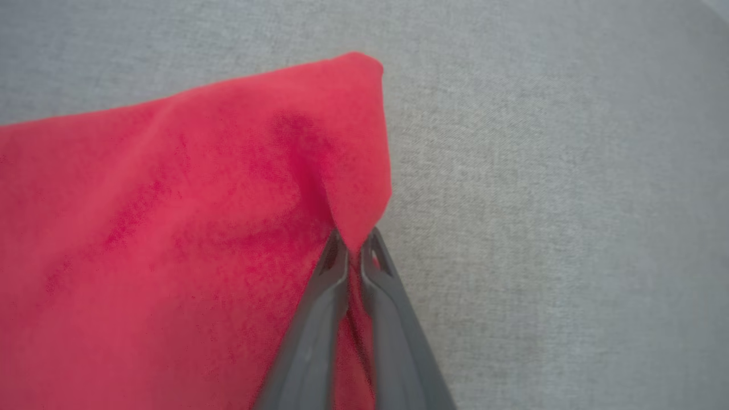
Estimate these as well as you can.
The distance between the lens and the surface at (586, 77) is 6.3 in.
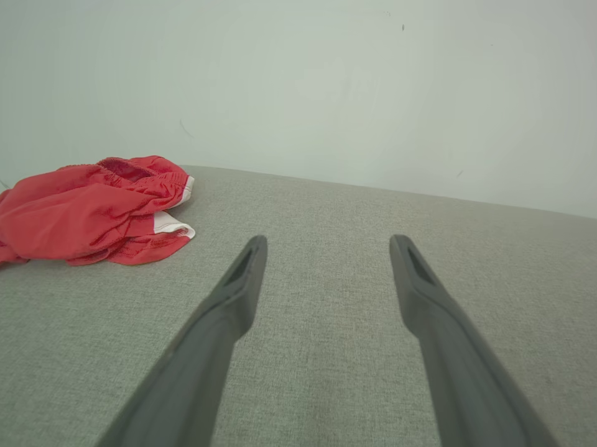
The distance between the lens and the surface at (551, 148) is 22.4 in.
